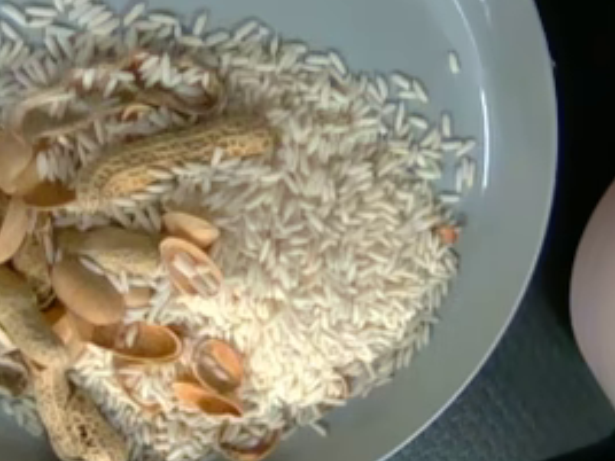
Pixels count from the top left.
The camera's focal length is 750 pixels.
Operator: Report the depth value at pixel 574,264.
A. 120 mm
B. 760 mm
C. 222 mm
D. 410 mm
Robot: C
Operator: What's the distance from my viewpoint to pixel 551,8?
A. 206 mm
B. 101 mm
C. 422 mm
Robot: A
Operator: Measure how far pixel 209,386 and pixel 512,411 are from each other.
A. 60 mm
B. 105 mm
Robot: B
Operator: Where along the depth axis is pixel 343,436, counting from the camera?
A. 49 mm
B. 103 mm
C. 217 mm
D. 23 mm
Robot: C
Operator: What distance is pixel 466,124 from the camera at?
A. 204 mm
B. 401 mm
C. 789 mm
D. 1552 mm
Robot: A
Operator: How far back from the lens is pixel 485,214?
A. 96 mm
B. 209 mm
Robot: B
